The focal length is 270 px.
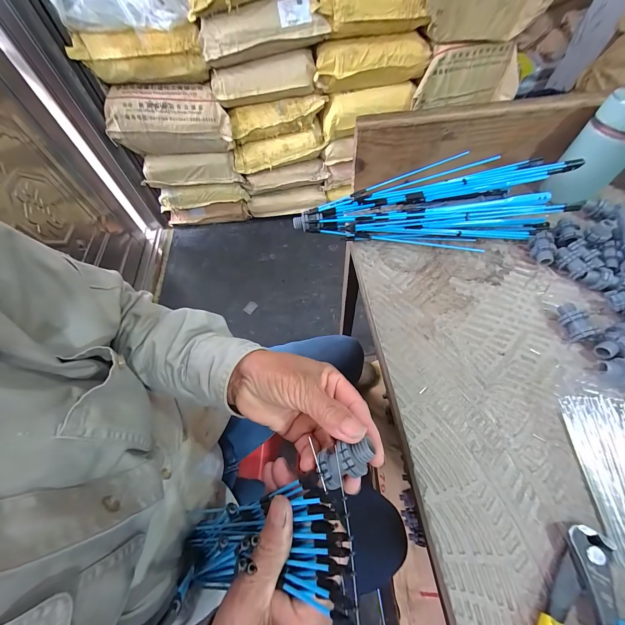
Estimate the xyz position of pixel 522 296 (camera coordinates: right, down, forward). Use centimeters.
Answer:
(23.7, -1.8, 30.6)

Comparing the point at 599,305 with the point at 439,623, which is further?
the point at 439,623

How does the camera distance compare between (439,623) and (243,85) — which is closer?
(439,623)

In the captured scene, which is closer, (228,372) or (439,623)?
(228,372)

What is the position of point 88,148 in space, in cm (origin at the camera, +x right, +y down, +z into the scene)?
(-85.5, -62.7, 103.5)

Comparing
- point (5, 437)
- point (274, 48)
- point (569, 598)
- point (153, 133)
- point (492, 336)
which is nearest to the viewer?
point (5, 437)

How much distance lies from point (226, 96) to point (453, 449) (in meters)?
1.301

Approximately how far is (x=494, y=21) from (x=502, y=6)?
3.5 centimetres

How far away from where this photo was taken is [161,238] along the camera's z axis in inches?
55.73

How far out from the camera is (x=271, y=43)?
93.7 centimetres

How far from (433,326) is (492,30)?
1317mm

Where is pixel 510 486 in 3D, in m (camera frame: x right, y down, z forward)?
(0.159, 0.139, 0.217)

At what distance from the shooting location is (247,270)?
51.50 inches

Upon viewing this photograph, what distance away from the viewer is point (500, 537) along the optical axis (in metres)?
0.202

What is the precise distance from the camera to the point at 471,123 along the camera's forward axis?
328 millimetres

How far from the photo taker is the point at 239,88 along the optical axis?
1010mm

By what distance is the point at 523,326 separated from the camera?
288 mm

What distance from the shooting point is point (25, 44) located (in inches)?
31.48

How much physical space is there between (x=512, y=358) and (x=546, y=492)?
113 mm

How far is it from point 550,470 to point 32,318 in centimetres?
40.6

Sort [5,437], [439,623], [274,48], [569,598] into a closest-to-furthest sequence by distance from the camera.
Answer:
[5,437] < [569,598] < [439,623] < [274,48]

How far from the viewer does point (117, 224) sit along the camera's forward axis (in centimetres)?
127.9

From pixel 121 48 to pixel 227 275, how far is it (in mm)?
811
